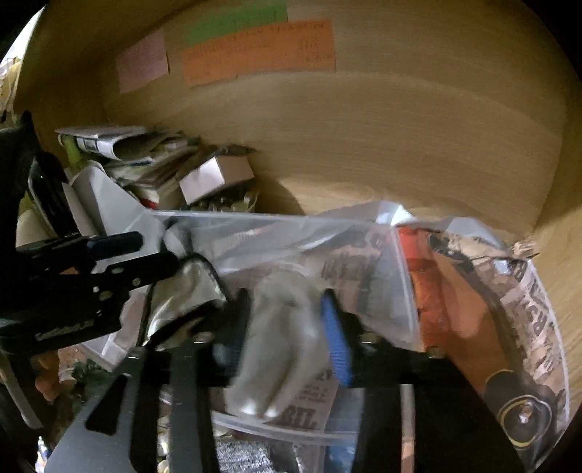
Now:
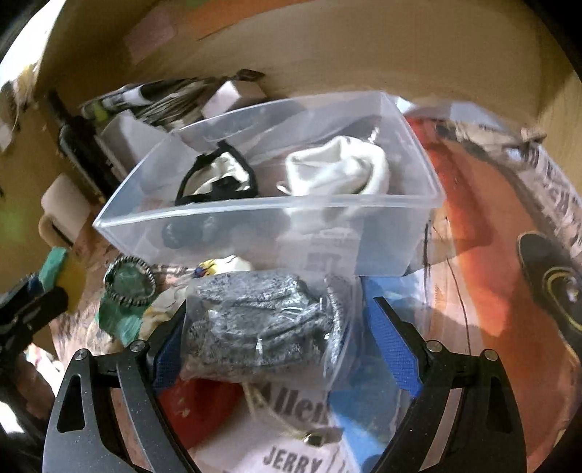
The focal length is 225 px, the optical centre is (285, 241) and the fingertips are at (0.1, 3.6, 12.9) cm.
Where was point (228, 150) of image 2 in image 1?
[201, 259]
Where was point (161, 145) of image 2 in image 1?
[132, 227]
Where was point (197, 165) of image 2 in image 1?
[166, 271]
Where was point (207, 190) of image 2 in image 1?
[175, 310]
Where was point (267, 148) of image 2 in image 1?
[246, 251]
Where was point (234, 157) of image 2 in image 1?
[207, 268]
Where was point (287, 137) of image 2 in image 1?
[269, 242]
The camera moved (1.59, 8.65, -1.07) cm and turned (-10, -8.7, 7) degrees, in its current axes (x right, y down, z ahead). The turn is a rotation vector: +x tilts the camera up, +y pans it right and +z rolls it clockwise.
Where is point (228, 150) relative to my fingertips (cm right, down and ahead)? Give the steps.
Match in image 1: (201, 259)
Lens distortion: too large to triangulate
Depth ≈ 22.6 cm
Right of the camera ≈ -6.1 cm
Down from the camera ≈ -9.9 cm
From the fingertips = (right, down, depth) - fingertips = (-6.1, -9.9, 22.6) - (0.1, 3.6, 12.9) = (-6.2, -13.5, 9.7) cm
Between the fingers? no
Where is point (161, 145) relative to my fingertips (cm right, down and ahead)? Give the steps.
Match in image 1: (132, 227)
Lens distortion: too large to triangulate
Depth ≈ 22.3 cm
Right of the camera ≈ -14.9 cm
Down from the camera ≈ -11.5 cm
From the fingertips = (right, down, depth) - fingertips = (-14.9, -11.5, 22.3) - (0.1, 3.6, 12.9) = (-15.0, -15.1, 9.4) cm
Between the fingers? no
